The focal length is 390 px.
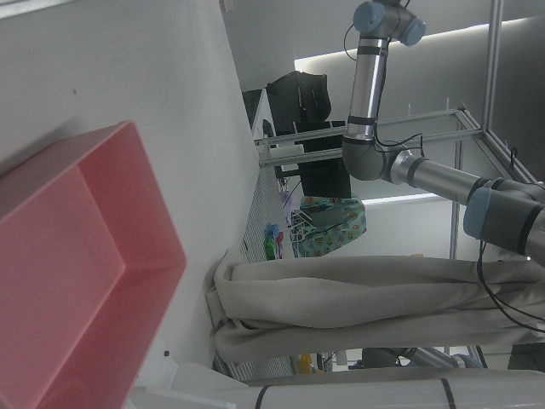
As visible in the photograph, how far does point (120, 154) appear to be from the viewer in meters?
0.52

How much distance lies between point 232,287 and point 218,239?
196mm

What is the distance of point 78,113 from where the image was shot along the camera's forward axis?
1.814ft

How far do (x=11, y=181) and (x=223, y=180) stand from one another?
0.79 meters

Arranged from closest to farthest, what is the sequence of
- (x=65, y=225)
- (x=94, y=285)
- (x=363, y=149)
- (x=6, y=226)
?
(x=6, y=226) → (x=65, y=225) → (x=94, y=285) → (x=363, y=149)

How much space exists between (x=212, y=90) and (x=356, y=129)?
439mm

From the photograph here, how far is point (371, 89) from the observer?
107.0 centimetres

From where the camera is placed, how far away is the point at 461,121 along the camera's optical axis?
5.568ft

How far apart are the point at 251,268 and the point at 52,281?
1.847 ft

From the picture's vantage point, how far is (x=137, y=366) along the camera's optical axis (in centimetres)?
44.6

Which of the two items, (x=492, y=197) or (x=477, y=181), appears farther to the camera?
(x=477, y=181)

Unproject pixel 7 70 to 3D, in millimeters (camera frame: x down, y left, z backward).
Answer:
(-149, 300, -438)

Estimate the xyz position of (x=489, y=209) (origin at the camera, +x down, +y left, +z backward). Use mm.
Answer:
(14, -451, -826)

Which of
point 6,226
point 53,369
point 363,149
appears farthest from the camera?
point 363,149

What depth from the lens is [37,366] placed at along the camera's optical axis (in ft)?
1.41

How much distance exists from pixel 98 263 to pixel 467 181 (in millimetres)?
903

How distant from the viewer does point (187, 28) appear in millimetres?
1027

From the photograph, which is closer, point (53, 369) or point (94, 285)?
point (53, 369)

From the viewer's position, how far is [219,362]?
38.33 inches

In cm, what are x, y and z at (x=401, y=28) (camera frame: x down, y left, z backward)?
(-47.3, -34.5, -106.8)

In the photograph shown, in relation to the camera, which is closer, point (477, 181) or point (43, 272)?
point (43, 272)

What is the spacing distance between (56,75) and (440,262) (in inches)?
34.31

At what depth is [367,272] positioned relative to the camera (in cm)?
95.4
